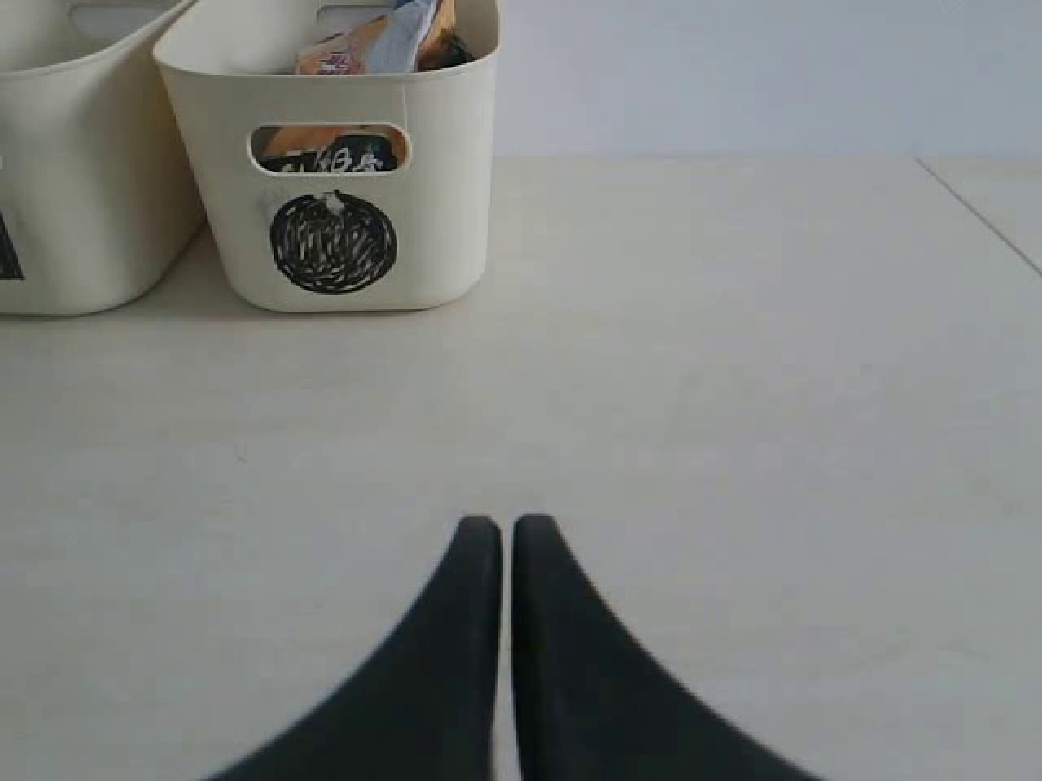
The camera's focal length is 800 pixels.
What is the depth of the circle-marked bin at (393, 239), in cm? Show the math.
True span: about 15.6 cm
Opposite edges: (191, 156), (490, 156)
Span in pixels = 490 - 191 = 299 px
Depth = focal length * true span / span in pixels = 800 * 15.6 / 299 = 41.7 cm
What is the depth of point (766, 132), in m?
0.659
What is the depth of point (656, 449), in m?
0.384
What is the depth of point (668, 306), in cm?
48.7
